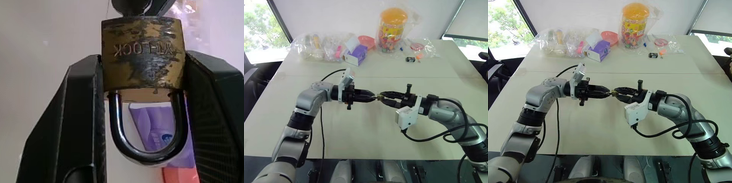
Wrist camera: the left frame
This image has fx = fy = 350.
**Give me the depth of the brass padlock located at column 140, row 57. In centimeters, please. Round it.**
roughly 9 centimeters

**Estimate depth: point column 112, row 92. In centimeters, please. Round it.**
roughly 9 centimeters

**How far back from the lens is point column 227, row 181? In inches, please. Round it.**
roughly 3 inches

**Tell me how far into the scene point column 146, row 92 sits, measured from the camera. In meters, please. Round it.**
roughly 0.09 meters

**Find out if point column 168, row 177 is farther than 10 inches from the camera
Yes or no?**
yes

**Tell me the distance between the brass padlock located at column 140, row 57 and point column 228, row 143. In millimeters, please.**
roughly 35 millimeters

